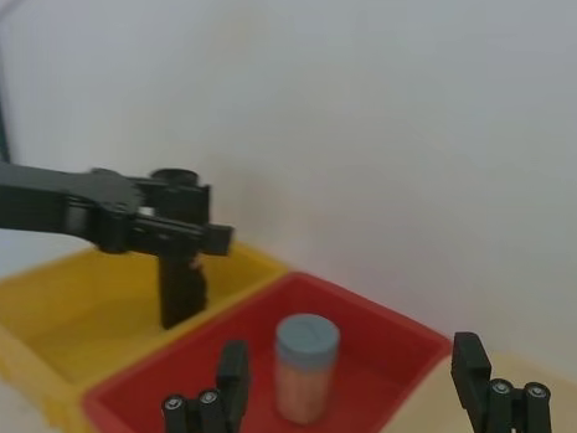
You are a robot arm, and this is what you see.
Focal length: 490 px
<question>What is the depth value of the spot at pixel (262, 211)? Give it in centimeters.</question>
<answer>It's roughly 53.3cm from the lens.</answer>
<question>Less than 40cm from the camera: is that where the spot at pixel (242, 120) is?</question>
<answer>no</answer>
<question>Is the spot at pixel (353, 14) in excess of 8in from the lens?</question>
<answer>yes</answer>
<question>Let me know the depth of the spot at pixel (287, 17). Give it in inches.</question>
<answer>17.6in.</answer>
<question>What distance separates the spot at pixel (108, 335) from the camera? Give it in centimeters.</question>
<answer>The spot at pixel (108, 335) sits about 49.8cm away.</answer>
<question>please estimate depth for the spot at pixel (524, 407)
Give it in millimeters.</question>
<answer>It's roughly 134mm from the lens.</answer>
